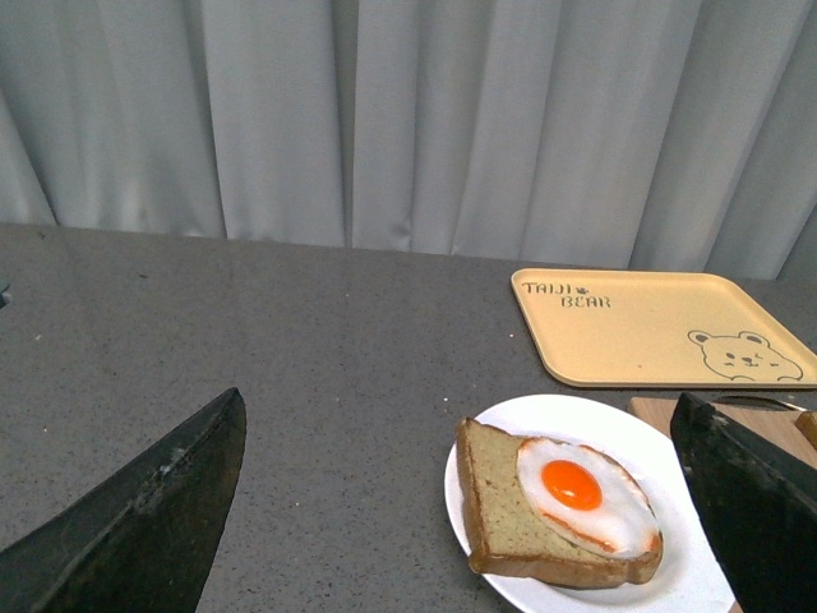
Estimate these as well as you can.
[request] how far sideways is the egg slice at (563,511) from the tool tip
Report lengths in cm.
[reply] 9.6 cm to the right
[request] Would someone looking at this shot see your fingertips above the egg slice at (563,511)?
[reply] yes
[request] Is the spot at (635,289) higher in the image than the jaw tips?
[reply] yes
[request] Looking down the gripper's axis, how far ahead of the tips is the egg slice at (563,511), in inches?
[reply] 6.0 in
